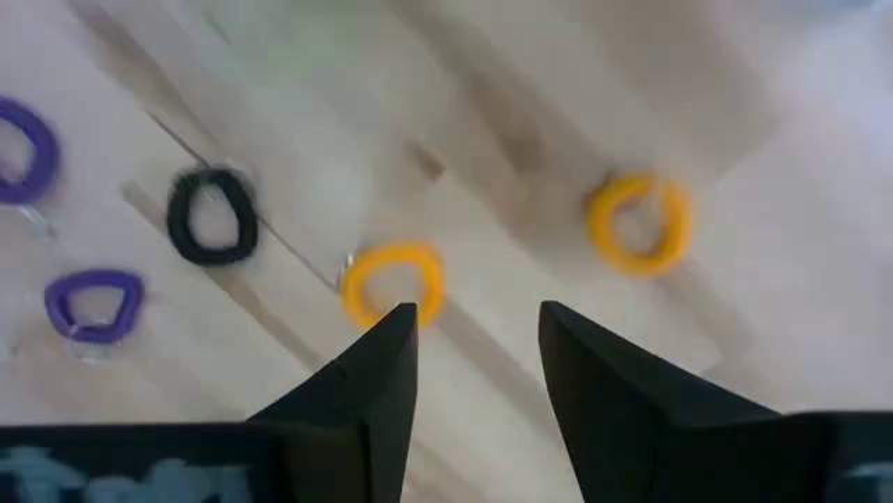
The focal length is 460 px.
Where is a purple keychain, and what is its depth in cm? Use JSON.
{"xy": [101, 334], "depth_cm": 25.3}
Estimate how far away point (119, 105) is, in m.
0.223
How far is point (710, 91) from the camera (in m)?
0.208
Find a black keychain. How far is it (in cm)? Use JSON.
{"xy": [212, 257], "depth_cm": 23.5}
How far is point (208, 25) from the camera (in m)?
0.212
